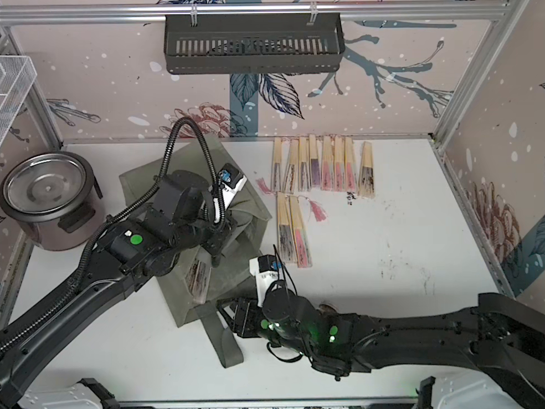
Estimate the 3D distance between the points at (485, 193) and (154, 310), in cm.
89.3
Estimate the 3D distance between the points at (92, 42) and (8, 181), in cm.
40.5
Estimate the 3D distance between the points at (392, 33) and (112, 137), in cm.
85.2
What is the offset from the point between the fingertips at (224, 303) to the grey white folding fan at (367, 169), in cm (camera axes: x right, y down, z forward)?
40.6, -26.8, 34.8
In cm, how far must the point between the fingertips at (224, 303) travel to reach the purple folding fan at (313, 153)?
56.5
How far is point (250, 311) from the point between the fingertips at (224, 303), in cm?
11.0
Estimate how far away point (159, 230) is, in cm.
56.1
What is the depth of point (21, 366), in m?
0.414
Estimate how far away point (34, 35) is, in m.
1.017
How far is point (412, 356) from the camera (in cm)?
52.3
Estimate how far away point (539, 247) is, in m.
0.865
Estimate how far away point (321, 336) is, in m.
0.627
